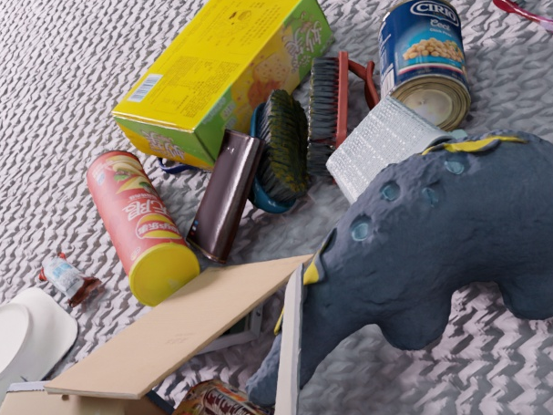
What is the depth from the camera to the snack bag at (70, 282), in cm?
94.8
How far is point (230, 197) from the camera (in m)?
0.804
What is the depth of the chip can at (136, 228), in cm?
88.4
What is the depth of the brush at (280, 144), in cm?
82.8
